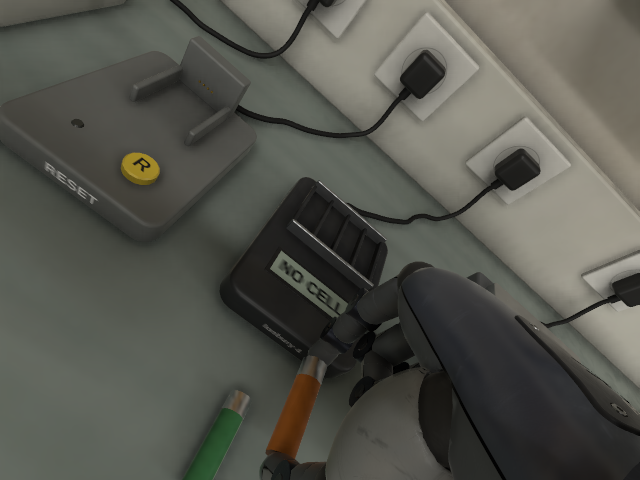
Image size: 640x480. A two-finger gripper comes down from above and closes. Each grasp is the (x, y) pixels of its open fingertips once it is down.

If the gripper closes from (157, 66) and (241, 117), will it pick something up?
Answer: Yes

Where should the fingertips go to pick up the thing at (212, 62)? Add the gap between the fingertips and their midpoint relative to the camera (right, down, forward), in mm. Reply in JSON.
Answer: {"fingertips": [[147, 65], [245, 117]], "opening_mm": 80, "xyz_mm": [-96, -117, 294]}

